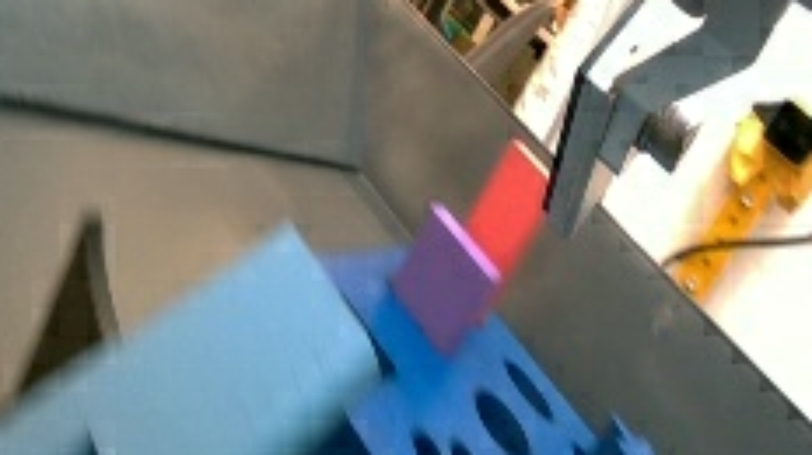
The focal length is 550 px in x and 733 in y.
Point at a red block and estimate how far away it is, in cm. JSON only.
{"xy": [505, 215], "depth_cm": 39.5}
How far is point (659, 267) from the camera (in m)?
0.512
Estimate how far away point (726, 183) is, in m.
0.574
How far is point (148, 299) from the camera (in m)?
0.292
